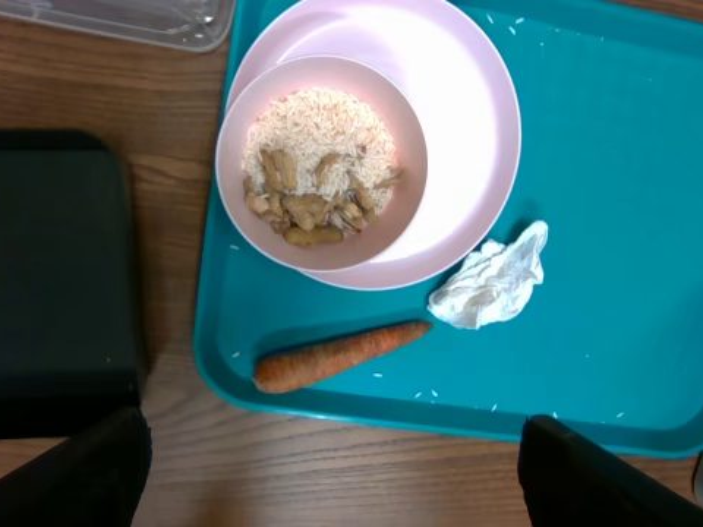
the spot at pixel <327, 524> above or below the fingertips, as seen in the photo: below
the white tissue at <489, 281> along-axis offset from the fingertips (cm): 21.3
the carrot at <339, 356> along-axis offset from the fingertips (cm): 19.2
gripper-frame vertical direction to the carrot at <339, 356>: down
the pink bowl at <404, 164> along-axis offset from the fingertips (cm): 21.6
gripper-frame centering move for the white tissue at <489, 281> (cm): 10.4 right, 8.0 down
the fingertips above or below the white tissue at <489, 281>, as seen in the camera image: below
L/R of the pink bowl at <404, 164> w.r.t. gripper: right
